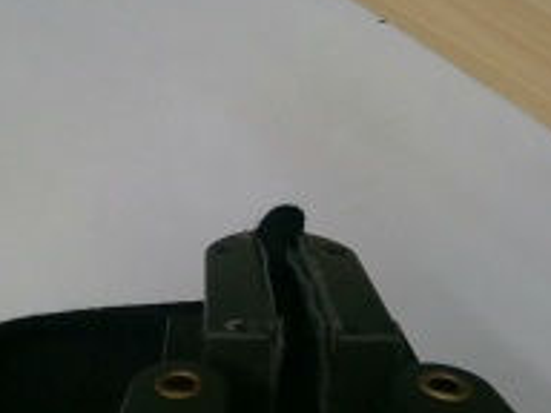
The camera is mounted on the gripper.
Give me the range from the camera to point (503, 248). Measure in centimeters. 23.6 centimeters or so.
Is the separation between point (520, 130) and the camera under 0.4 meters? yes
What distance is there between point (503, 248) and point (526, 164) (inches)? It comes to 1.6 inches.
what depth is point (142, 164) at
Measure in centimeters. Estimated at 27.3 centimeters.
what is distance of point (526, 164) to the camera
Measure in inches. 10.0 inches, roughly.
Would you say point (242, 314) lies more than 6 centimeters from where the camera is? yes
